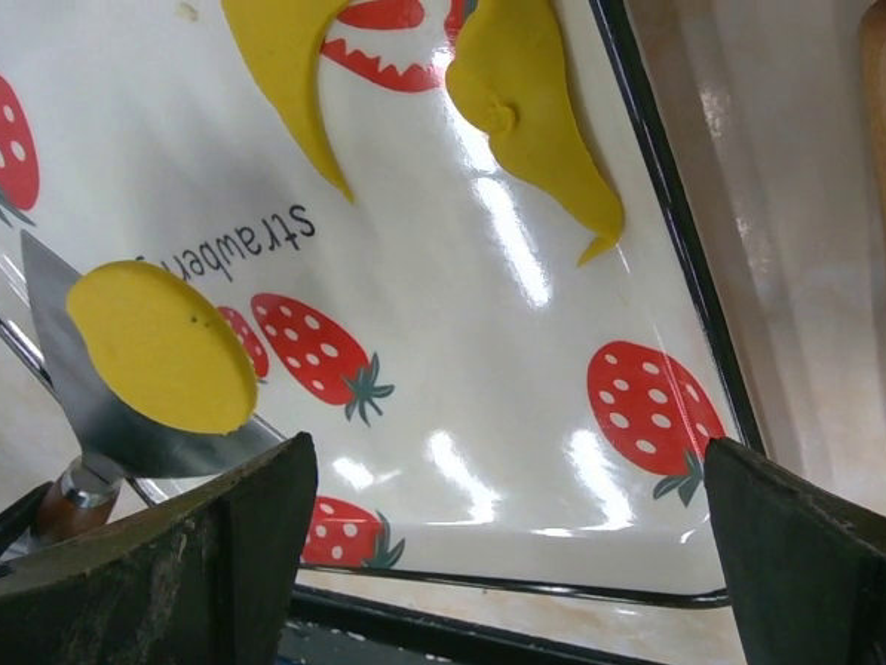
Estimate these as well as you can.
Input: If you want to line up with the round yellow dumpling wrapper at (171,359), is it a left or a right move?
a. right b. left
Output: b
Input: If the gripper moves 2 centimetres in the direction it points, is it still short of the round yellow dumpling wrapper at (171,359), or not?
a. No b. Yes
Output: b
